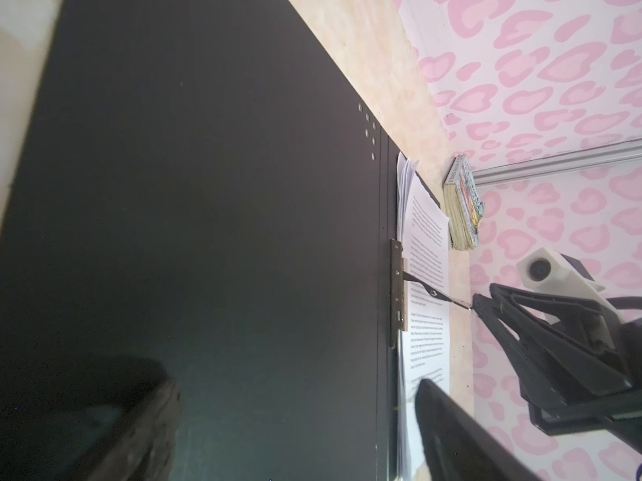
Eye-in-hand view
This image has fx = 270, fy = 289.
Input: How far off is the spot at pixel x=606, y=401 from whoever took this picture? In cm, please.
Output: 18.7cm.
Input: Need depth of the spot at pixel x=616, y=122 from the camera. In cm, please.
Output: 60.3cm.
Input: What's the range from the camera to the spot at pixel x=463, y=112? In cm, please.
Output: 58.1cm.
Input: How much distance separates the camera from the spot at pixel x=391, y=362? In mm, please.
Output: 262mm.
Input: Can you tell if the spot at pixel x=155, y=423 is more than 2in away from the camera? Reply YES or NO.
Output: YES.
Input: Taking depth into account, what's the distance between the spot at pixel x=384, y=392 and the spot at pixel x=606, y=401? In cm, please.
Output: 13.9cm.
